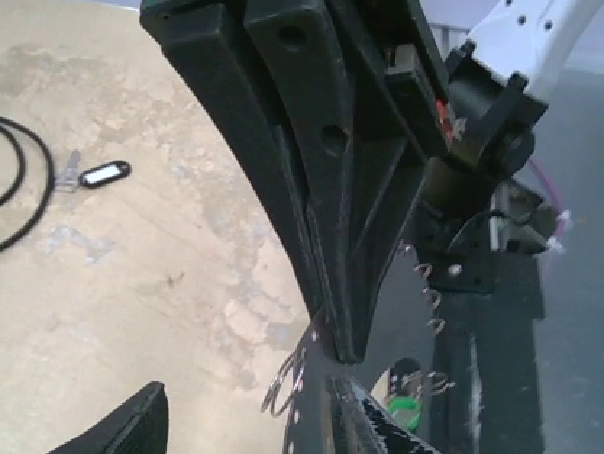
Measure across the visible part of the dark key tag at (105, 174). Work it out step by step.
True size: about 4.6 cm
Edges: (79, 183), (129, 166)
Apparent size = sqrt((129 - 79)^2 + (183 - 166)^2) = 53 px
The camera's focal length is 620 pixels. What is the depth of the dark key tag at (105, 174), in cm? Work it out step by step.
Depth = focal length * true size / apparent size = 620 * 4.6 / 53 = 53.8 cm
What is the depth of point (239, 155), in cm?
19.6
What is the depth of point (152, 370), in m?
0.46
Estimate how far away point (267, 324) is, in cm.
48.7
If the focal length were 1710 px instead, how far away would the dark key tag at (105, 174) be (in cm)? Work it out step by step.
Depth = focal length * true size / apparent size = 1710 * 4.6 / 53 = 148.4 cm
